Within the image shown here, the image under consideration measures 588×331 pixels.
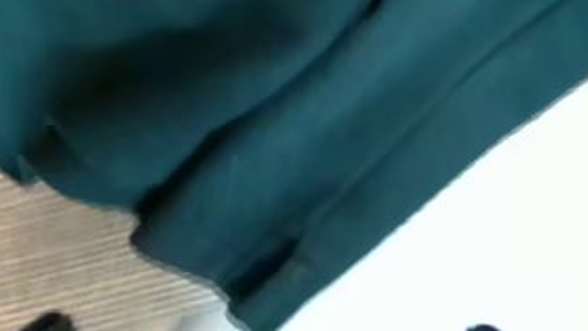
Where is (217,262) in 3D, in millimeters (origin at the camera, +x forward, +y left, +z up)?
(209, 27, -33)

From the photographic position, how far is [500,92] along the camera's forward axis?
0.20 meters

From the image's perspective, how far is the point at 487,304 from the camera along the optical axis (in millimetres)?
237

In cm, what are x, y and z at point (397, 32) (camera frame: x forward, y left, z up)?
(18.0, -3.1, 4.0)

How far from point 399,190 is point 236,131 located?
0.06 meters

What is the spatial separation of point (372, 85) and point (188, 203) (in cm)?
7.0

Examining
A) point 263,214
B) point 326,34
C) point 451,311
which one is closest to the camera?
point 326,34

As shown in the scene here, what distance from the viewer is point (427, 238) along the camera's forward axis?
225 millimetres

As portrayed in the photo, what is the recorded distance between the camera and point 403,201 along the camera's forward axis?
20.7 cm

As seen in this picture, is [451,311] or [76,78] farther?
[451,311]

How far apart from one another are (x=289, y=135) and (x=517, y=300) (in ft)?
0.39

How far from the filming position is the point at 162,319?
0.23m

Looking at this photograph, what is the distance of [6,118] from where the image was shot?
195 mm

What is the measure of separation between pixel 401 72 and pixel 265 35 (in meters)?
0.04

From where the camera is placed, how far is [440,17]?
182mm

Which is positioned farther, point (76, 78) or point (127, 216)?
point (127, 216)

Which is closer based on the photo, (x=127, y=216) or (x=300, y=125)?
(x=300, y=125)

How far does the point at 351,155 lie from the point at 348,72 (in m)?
0.03

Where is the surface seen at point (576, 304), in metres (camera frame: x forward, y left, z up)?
(0.239, -0.110, -0.054)

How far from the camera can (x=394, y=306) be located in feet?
0.77

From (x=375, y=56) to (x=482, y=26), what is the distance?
1.50 inches

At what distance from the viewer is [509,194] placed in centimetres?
22.1

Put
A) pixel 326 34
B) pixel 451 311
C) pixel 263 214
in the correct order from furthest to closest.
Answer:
pixel 451 311 → pixel 263 214 → pixel 326 34
